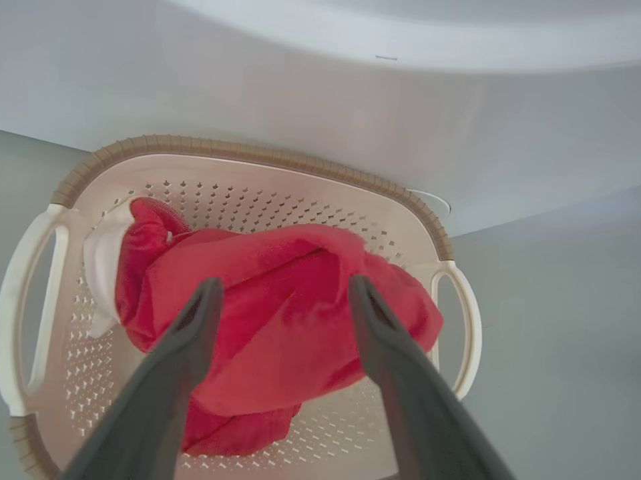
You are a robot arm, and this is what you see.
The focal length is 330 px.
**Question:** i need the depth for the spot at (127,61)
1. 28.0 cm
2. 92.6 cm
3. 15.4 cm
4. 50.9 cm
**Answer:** 3. 15.4 cm

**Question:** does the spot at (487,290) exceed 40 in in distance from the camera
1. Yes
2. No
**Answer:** 2. No

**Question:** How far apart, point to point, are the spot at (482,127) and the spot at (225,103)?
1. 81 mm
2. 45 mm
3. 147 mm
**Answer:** 3. 147 mm

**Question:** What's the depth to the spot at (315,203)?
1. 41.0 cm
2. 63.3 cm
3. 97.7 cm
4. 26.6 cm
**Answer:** 4. 26.6 cm

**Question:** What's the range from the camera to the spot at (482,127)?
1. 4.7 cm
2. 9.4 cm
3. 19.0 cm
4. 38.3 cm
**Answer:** 3. 19.0 cm

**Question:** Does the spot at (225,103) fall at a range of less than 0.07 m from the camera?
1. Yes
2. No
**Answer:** 2. No

